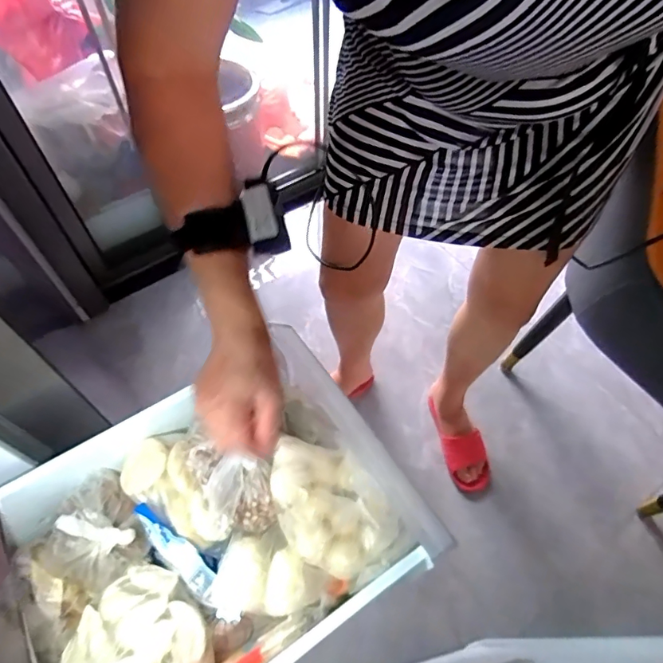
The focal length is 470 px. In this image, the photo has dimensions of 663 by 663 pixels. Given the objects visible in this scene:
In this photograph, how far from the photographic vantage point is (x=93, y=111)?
1.09 meters

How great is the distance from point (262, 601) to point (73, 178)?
108.2cm

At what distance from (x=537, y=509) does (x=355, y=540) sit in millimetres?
711

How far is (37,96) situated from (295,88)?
79.8cm

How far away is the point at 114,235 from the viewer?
124.6cm

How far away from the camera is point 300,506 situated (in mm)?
469

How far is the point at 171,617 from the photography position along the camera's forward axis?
0.46m

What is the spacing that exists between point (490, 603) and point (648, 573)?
0.31 metres

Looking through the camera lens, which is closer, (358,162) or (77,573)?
(77,573)

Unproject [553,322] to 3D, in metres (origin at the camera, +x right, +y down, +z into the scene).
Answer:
(0.485, -0.020, 1.031)

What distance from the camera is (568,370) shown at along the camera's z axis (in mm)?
1204

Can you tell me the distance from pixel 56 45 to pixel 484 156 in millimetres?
1085

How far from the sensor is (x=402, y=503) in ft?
1.51

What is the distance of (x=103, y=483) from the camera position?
0.53 meters

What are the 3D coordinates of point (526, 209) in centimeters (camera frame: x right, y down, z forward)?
(24.8, -15.5, 59.9)

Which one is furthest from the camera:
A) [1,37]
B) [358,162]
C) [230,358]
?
[1,37]

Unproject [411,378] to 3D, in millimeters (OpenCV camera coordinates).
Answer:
(205, 119, 1210)

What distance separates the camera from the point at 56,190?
3.599ft

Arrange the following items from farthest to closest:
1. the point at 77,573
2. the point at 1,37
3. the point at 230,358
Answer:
the point at 1,37 → the point at 77,573 → the point at 230,358

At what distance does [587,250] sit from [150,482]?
0.69 m

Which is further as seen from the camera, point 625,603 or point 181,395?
point 625,603

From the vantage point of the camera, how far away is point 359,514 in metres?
0.49

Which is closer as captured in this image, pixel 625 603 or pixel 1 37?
pixel 625 603
